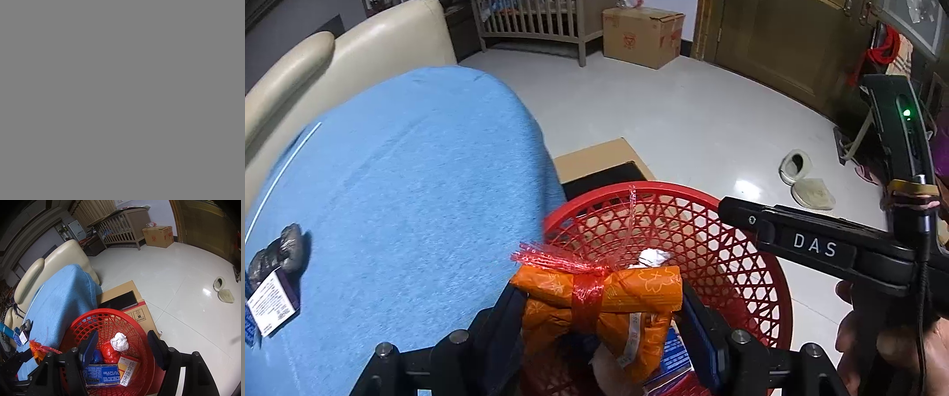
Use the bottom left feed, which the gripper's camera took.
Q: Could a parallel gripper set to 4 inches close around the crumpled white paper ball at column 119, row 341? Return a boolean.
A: true
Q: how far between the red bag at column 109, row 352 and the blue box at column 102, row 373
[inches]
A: about 2.8 inches
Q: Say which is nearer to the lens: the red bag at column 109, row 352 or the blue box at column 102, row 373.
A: the blue box
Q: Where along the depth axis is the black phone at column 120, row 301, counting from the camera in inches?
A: about 14.6 inches
